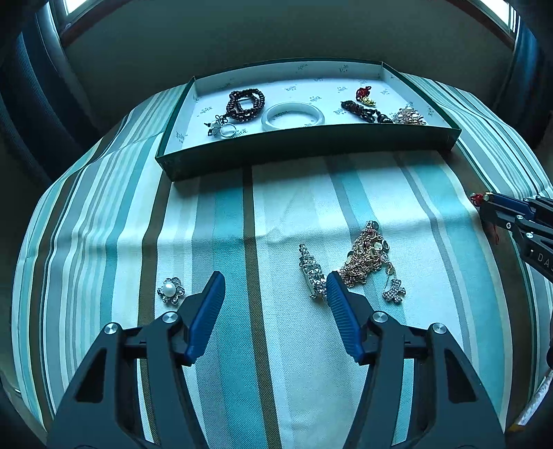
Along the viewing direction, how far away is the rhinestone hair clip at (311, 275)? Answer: 12.2 cm
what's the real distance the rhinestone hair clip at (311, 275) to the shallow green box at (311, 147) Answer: 11.0 cm
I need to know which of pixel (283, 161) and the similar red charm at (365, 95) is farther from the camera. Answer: the similar red charm at (365, 95)
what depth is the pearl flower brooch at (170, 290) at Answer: 12.8 cm
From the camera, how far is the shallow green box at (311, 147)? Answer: 17.3 cm
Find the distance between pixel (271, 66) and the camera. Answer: 26.4 cm
